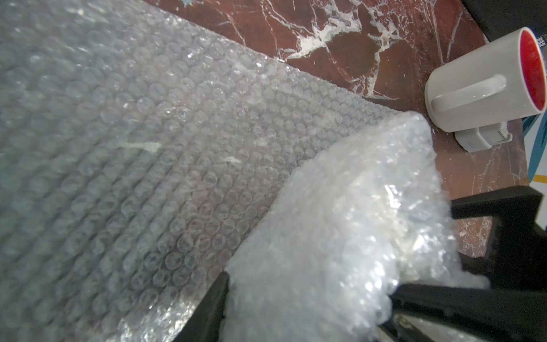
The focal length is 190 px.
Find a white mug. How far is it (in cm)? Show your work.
Location: (489, 88)
Opposite edges: (476, 49), (494, 123)
Size in pixels = sqrt((494 - 476)^2 + (123 - 49)^2) = 76 px
Actual size: about 8.1 cm
Distance from the camera = focal length * actual size / size in pixels = 190 * 8.1 / 76 = 20.2 cm
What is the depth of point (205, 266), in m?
0.12
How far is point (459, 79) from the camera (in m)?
0.21
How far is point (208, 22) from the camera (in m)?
0.14
